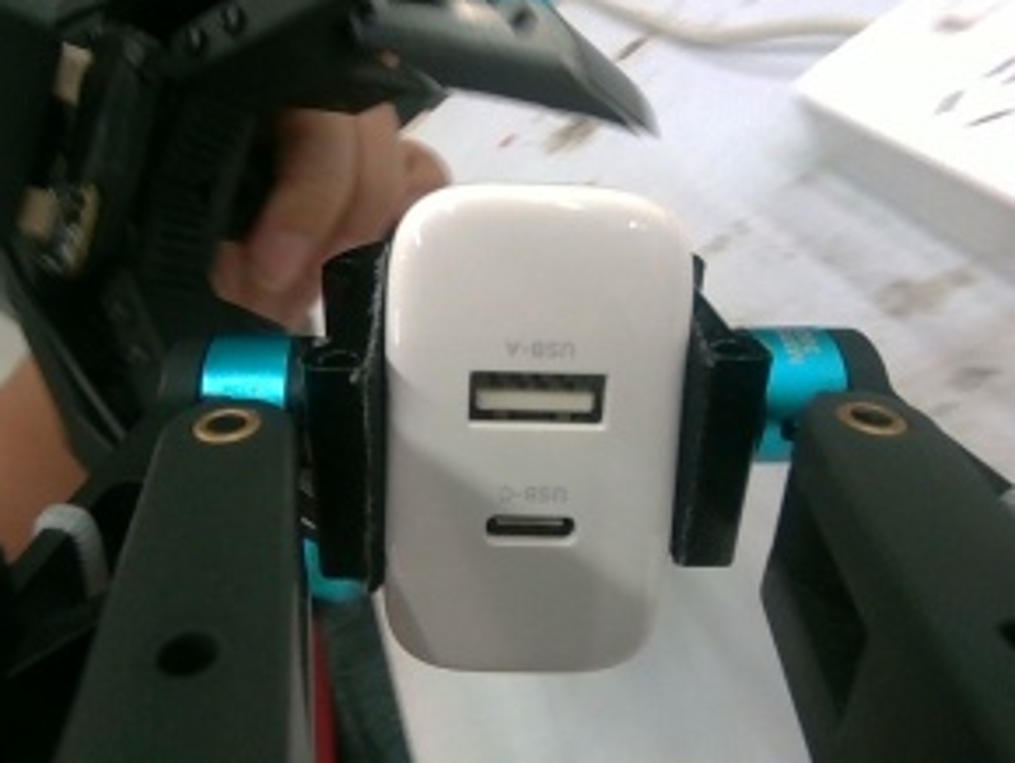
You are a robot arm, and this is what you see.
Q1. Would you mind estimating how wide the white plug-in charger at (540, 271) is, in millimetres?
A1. 35mm.

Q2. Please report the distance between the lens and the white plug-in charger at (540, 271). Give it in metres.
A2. 0.089m.

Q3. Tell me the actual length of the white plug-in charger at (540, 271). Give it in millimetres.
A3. 61mm.

